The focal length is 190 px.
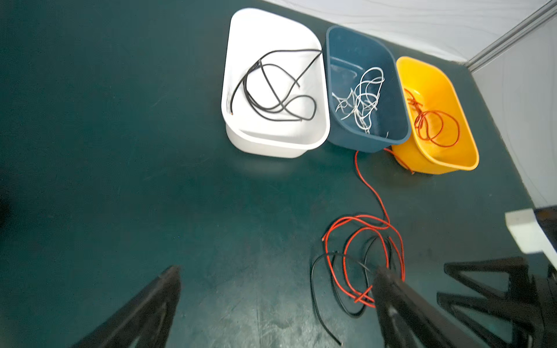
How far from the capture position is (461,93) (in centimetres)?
58.4

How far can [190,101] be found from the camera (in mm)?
319

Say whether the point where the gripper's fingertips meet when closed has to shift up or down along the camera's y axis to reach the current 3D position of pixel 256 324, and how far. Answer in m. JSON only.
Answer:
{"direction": "down", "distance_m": 0.133}

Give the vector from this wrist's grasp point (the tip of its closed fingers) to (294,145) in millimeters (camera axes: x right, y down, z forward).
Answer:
(29, -80, 177)

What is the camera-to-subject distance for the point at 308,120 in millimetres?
345

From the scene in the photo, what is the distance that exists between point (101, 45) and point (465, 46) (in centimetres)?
96.2

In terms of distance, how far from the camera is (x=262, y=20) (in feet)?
1.15

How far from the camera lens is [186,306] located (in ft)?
0.76

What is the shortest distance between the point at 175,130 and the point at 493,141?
2.631ft

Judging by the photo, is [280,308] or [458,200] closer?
[280,308]

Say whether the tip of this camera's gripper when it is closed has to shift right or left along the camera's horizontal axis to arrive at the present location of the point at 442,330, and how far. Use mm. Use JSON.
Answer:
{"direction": "right", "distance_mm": 55}

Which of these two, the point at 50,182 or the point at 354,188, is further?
the point at 354,188

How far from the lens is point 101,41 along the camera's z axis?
1.020 ft

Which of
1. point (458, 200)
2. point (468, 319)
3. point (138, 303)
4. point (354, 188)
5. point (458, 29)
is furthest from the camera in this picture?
point (458, 29)

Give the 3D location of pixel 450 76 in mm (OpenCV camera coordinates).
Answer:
(542, -261, 598)

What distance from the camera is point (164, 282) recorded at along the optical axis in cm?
8.1

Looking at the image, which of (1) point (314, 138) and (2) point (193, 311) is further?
(1) point (314, 138)

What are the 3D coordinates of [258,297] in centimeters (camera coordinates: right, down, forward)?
(-2.2, 15.8, 25.4)

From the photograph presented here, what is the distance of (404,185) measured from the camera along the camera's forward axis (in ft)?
1.29

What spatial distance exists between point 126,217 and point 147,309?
8.67 inches

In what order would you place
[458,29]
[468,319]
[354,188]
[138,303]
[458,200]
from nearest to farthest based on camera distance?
[138,303], [468,319], [354,188], [458,200], [458,29]

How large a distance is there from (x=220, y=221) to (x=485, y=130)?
0.75 meters

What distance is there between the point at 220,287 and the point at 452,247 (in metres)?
0.43

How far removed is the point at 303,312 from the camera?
264 mm

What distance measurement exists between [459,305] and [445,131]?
1.208 feet

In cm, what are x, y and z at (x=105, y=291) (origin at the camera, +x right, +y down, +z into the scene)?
(-18.7, 12.7, 21.4)

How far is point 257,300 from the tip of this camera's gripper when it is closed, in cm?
19.4
